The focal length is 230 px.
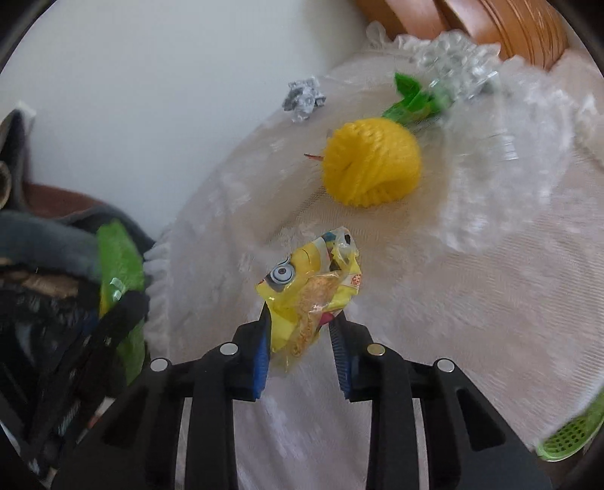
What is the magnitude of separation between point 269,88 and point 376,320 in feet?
1.471

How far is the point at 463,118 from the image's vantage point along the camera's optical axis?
0.542ft

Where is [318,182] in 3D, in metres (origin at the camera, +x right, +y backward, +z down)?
(0.018, -0.246, -0.071)

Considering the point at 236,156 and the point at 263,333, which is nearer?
the point at 263,333

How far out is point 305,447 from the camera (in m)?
0.138

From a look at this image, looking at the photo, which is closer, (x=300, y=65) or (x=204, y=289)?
(x=204, y=289)

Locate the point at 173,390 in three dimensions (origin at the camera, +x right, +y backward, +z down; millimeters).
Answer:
(-45, -61, 50)

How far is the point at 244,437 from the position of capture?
0.560ft

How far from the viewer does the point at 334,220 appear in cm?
21.3

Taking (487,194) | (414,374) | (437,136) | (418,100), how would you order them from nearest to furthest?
(414,374), (487,194), (418,100), (437,136)

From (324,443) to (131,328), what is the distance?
161mm

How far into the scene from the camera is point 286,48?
1.071ft

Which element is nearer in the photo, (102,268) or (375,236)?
(102,268)

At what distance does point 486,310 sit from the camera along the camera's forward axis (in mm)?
112

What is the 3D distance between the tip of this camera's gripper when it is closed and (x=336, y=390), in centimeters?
7.7

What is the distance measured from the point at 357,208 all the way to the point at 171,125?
1.340 feet

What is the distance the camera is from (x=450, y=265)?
13.9cm

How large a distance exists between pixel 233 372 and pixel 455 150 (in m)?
0.229

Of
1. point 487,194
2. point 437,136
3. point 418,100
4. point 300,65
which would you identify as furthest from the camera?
point 300,65

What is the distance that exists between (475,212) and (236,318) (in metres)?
0.247

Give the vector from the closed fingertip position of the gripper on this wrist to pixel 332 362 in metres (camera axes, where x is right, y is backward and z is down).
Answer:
(0.023, -0.032, 0.051)

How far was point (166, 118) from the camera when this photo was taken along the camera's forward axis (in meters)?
0.352

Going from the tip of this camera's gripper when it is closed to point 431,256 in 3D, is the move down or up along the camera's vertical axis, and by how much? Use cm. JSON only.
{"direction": "up", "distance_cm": 3.1}

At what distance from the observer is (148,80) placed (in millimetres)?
283

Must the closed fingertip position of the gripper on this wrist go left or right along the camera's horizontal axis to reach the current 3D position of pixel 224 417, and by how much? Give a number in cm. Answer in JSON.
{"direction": "left", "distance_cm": 2.2}

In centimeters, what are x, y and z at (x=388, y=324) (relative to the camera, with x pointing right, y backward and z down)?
(6.1, -15.0, 5.4)

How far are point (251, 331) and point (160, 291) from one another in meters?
0.387
